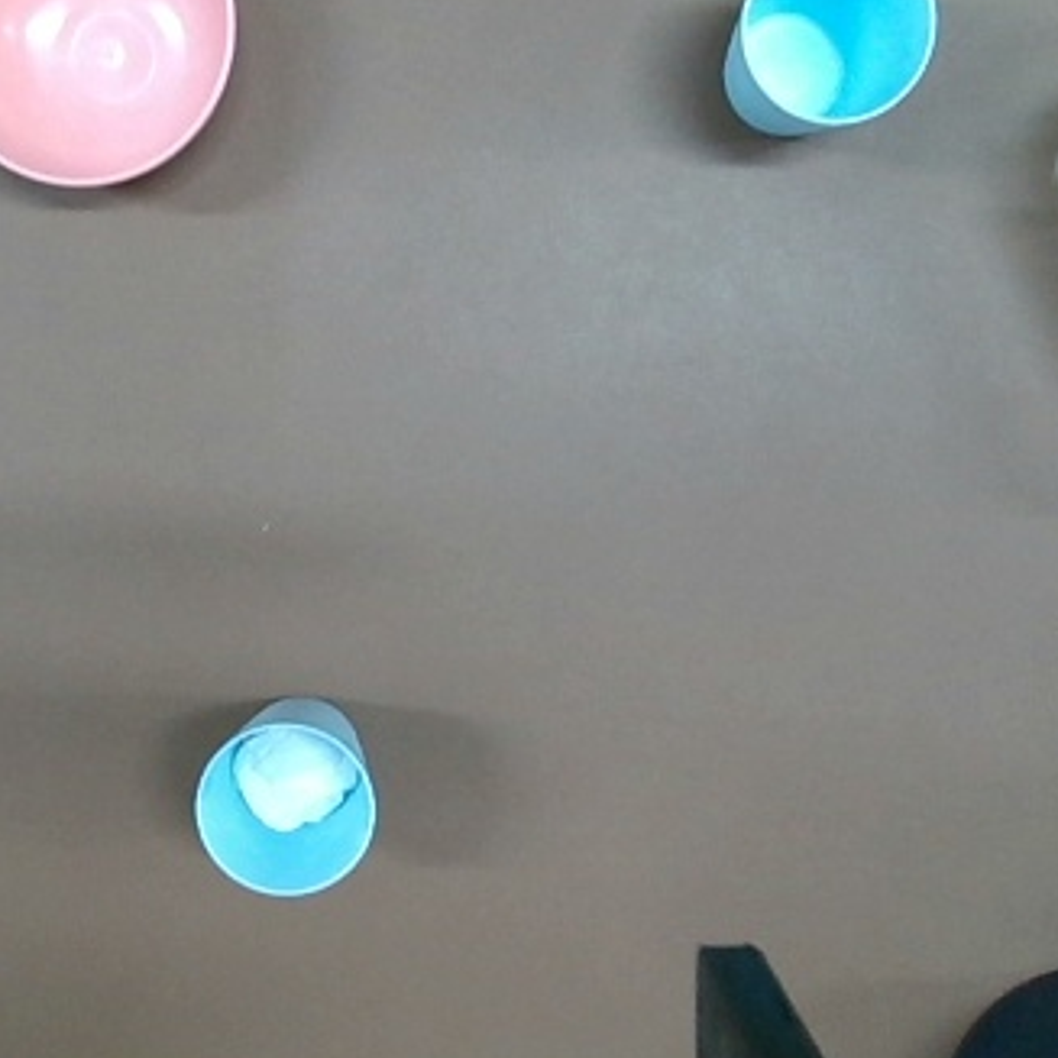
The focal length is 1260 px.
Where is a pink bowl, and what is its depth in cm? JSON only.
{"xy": [79, 1], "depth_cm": 56.1}
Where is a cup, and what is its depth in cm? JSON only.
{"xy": [836, 33], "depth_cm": 55.7}
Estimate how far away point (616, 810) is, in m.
0.610
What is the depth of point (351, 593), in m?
0.604
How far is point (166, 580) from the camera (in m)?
0.606
